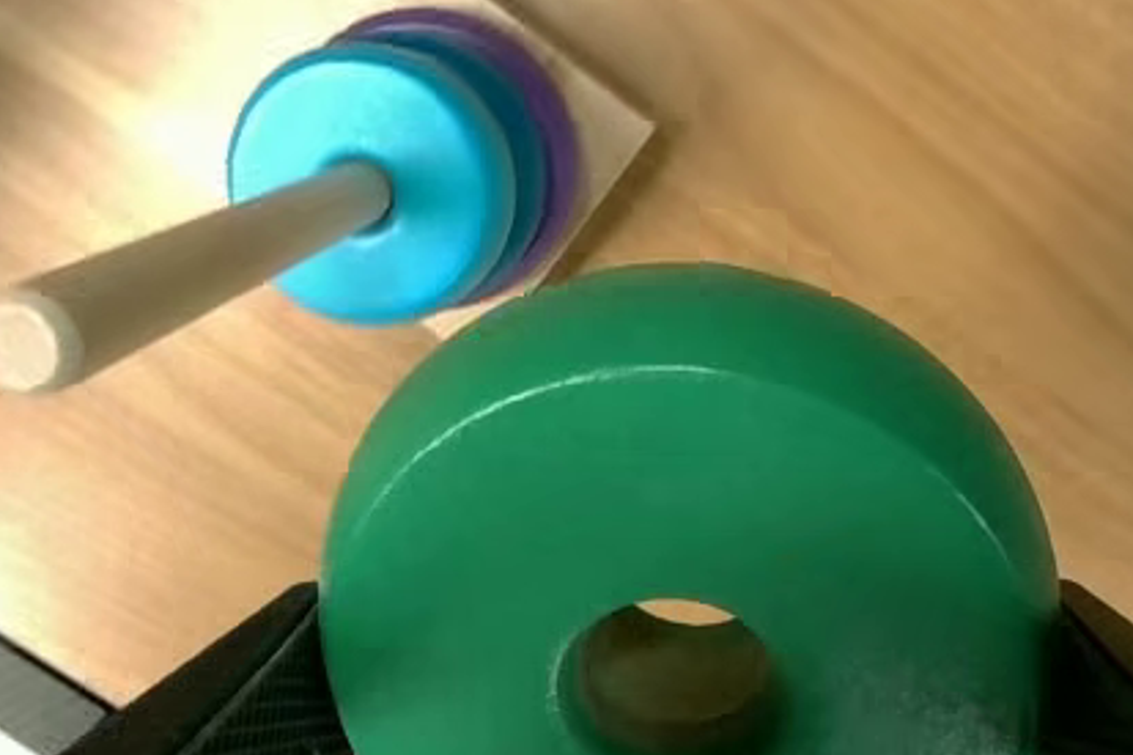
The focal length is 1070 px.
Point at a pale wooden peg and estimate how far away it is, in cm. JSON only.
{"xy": [56, 328], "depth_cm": 12.4}
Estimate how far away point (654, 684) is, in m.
0.094
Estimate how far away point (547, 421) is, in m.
0.074
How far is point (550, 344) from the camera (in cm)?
7.9
